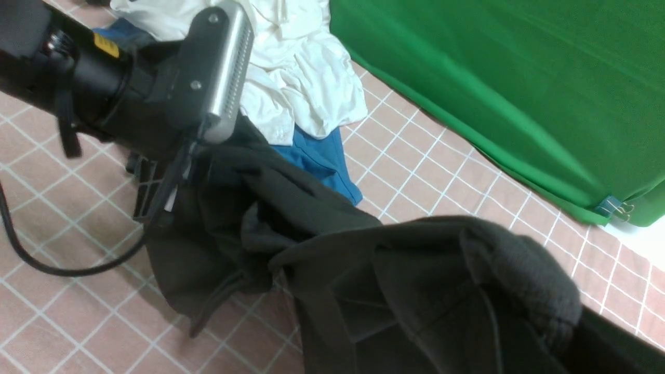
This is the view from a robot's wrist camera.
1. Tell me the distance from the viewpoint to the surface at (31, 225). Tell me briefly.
The depth is 0.430 m.
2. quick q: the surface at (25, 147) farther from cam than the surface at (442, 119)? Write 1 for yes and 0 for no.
0
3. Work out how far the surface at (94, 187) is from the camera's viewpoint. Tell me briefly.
Roughly 0.464 m from the viewpoint.
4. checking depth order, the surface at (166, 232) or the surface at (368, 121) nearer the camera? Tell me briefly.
It's the surface at (166, 232).
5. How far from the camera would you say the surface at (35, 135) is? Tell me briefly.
Maybe 0.483 m.
